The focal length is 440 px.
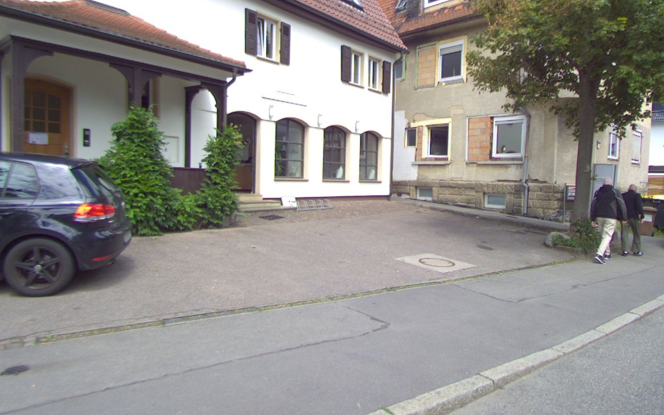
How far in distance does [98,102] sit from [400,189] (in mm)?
14093

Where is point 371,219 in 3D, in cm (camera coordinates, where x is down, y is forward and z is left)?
(32, 1215, -110)

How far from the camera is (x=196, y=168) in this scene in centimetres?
941

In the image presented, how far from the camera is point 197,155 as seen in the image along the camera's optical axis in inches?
436

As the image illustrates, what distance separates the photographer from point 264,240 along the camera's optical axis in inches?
341

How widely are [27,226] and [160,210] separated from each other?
3.55 metres

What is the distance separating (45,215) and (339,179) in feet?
35.2

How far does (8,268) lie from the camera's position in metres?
4.82

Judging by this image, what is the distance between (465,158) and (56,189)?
15879 mm

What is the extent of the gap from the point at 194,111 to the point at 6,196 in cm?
644

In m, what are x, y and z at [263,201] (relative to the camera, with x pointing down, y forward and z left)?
(-0.17, 12.10, 1.84)

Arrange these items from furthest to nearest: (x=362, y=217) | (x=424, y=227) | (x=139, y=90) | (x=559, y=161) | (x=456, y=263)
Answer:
1. (x=559, y=161)
2. (x=362, y=217)
3. (x=424, y=227)
4. (x=139, y=90)
5. (x=456, y=263)

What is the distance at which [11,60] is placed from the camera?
7.14 meters

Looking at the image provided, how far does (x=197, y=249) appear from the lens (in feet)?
24.5

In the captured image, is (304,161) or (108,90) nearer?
(108,90)

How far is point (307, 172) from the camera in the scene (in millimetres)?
13988

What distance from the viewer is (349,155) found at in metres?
15.4

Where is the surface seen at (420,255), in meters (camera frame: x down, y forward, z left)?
(0.87, 8.41, -1.70)

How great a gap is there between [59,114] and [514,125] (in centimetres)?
1769

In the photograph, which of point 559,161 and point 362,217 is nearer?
point 362,217

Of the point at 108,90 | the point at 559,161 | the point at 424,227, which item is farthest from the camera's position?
the point at 559,161

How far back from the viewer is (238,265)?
671 centimetres

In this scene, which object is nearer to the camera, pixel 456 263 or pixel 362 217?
pixel 456 263
